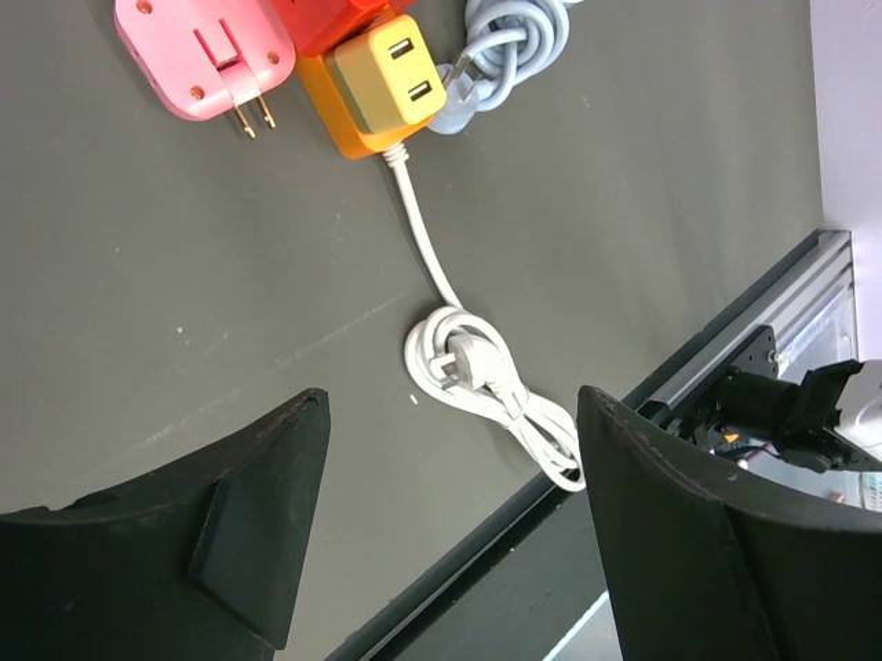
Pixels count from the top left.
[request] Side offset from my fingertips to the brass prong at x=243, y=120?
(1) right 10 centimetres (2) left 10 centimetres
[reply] 2
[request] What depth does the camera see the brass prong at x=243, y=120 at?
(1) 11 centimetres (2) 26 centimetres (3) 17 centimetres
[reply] 2
